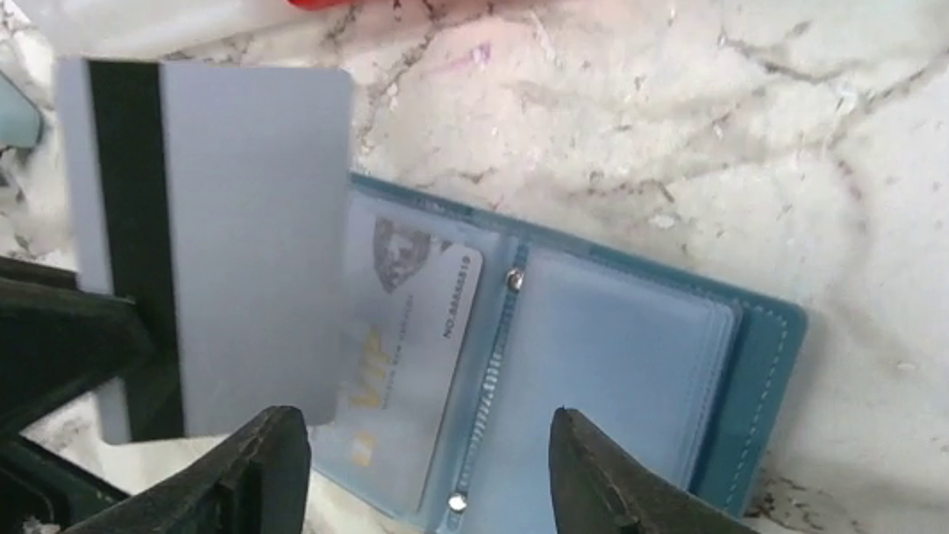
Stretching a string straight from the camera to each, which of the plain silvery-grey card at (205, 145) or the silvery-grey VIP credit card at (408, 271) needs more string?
The silvery-grey VIP credit card
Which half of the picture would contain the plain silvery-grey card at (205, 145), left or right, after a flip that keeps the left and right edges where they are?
Left
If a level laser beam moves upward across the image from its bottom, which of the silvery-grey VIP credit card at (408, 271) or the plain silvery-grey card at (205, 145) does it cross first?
The silvery-grey VIP credit card
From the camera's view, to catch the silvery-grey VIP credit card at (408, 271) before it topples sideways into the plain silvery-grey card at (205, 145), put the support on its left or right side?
Left
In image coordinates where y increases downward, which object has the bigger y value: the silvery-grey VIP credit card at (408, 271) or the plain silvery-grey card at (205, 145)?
The silvery-grey VIP credit card
